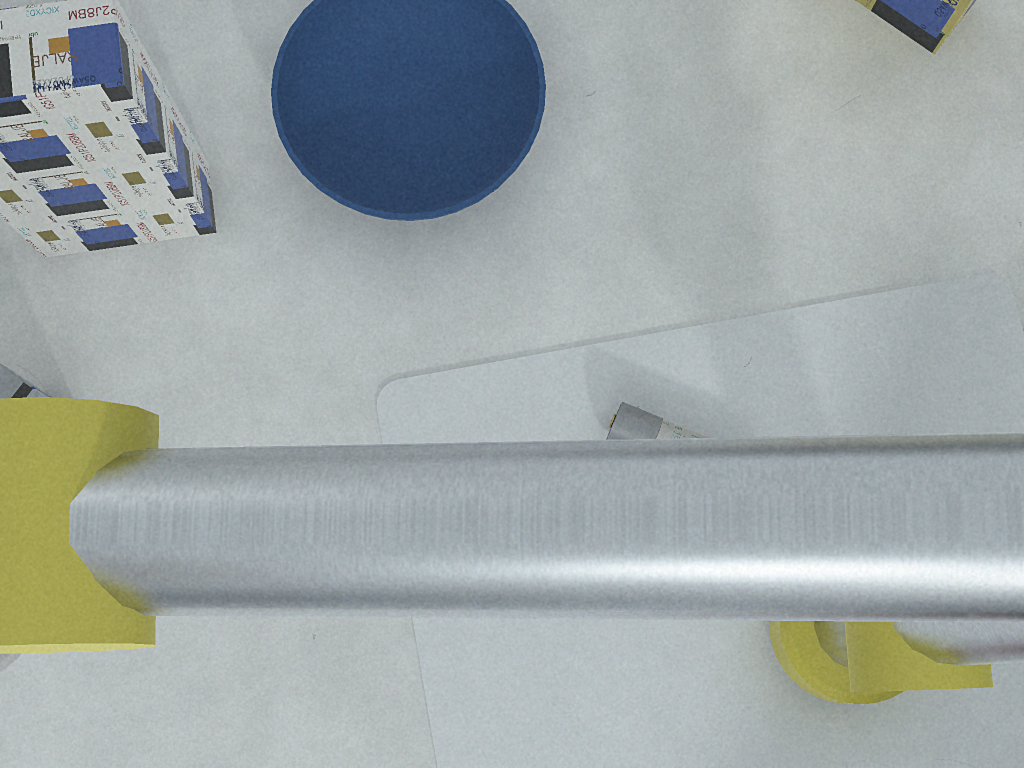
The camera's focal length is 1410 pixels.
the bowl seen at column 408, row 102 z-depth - 73.3 cm
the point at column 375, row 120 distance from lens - 73.1 cm
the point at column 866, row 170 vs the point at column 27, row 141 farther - the point at column 866, row 170
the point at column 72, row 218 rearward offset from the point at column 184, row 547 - 34.0 cm
